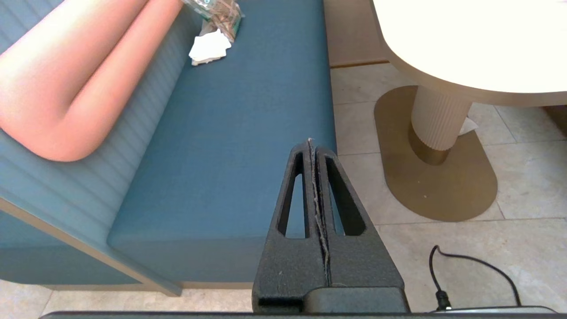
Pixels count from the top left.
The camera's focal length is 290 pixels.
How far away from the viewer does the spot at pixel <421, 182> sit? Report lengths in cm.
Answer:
111.3 cm
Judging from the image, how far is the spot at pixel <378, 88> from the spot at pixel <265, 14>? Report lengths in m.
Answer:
0.666 m
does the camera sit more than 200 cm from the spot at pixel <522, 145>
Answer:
No
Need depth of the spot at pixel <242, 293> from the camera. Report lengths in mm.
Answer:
954 mm
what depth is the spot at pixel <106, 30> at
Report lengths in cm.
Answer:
65.8 cm
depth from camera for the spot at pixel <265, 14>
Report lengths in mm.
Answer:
1180 mm
